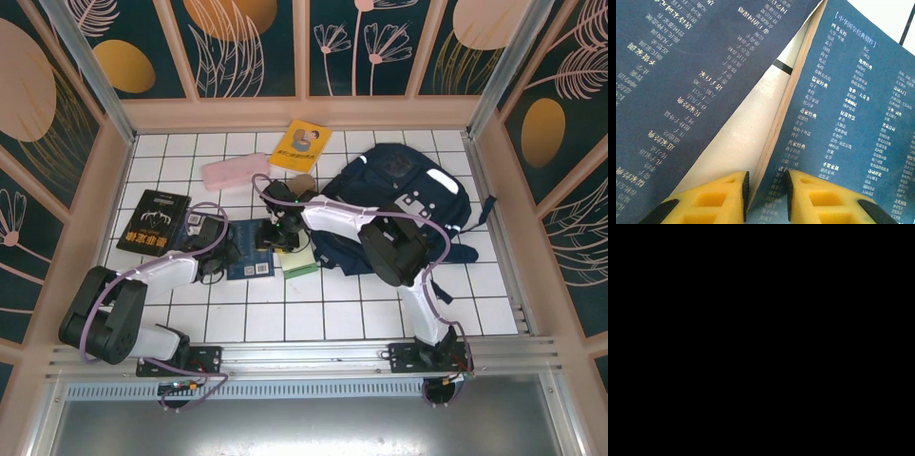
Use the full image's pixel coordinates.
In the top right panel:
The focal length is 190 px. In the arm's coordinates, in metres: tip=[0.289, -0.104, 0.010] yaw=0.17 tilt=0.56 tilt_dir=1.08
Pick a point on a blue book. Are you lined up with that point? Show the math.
Blue book: pixel (849, 117)
Where the gripper would land: (767, 180)
Gap right in the image ~ 0.047 m
Gap up in the image ~ 0.032 m
Image right, in the arm's axes = (cos(yaw), sin(yaw)) = (cos(0.17), sin(0.17)) = (0.986, 0.169)
Image up, in the arm's axes = (-sin(yaw), cos(yaw)) = (-0.169, 0.986)
Move = gap right * image right + gap up * image up = 0.047 * (0.986, 0.169) + 0.032 * (-0.169, 0.986) = (0.041, 0.039) m
New position = tip + move = (0.289, -0.104) + (0.041, 0.039) = (0.330, -0.065) m
Distance to move = sqrt(0.041**2 + 0.039**2) = 0.057 m
Lined up (within 0.02 m)? 0.057 >= 0.02, so no
